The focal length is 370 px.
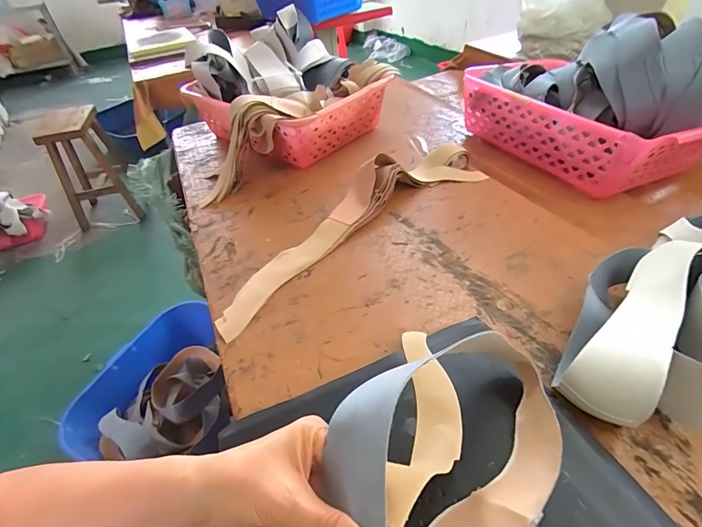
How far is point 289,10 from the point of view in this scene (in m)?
0.866

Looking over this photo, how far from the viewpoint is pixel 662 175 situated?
0.640 m

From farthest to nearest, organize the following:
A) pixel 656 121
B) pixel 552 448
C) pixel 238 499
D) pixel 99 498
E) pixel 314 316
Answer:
pixel 656 121
pixel 314 316
pixel 552 448
pixel 99 498
pixel 238 499

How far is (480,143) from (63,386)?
144.0 centimetres

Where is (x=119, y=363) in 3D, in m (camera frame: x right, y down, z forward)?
(-0.677, 0.292, 1.092)

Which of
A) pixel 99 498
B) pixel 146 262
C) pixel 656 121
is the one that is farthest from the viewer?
pixel 146 262

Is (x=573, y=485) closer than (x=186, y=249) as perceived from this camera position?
Yes

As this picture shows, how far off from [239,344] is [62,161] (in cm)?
167.7

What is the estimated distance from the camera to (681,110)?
0.541 m

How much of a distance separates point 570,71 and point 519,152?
153mm

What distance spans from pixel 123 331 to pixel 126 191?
30.91 inches

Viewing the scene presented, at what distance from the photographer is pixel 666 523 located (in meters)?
0.288

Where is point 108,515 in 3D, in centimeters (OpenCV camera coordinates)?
(-17.2, 17.8, 26.4)

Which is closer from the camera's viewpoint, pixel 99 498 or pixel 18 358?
pixel 99 498

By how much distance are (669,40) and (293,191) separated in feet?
2.034

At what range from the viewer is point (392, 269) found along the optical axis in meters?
0.540

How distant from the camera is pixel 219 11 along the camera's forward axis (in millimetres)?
1787

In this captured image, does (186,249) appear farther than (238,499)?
Yes

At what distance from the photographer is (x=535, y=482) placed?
28.6 cm

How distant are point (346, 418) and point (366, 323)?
21.8 cm

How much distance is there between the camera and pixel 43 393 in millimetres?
1194

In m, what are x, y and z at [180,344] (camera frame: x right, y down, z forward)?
(-0.522, 0.250, 1.144)

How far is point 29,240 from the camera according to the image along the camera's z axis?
1687 mm
